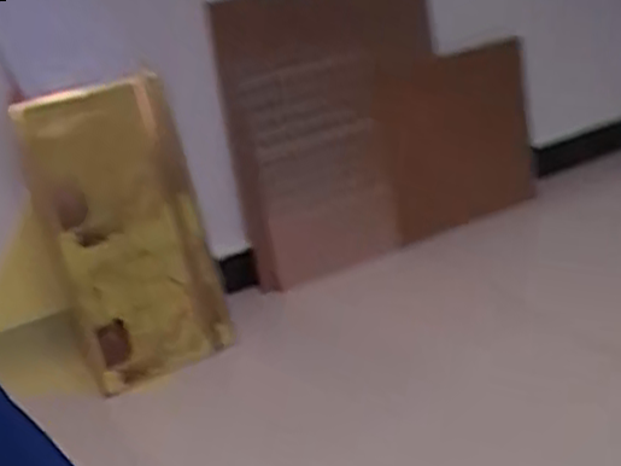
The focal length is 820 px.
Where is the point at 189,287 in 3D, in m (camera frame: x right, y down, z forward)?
(-0.214, 0.098, 1.465)

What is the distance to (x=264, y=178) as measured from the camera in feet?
5.376

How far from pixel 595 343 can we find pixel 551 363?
0.087 m

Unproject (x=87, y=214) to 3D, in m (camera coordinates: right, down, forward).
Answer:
(-0.380, -0.032, 1.405)

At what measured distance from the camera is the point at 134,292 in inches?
56.15

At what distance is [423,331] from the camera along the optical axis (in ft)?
5.380

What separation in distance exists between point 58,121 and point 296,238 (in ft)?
1.813

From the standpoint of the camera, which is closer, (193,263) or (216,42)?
(193,263)

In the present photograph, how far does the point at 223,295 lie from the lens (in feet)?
5.045

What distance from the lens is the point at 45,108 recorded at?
1.382 m

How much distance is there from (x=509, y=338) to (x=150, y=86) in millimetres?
794

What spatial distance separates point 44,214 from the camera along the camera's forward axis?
54.49 inches

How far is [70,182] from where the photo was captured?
1.397m

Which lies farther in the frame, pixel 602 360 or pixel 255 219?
pixel 255 219

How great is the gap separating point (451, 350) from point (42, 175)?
32.60 inches

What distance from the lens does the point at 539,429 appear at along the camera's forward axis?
1506 millimetres

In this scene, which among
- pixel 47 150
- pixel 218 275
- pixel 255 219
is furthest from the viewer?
pixel 255 219

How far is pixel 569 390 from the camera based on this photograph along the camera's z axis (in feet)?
4.818

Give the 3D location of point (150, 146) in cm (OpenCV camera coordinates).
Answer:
(-27.4, -14.7, 140.9)

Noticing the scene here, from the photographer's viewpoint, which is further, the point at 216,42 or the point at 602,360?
the point at 216,42

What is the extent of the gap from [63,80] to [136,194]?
224mm

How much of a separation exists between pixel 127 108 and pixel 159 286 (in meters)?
0.311

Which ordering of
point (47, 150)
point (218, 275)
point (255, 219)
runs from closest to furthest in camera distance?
point (47, 150) < point (218, 275) < point (255, 219)
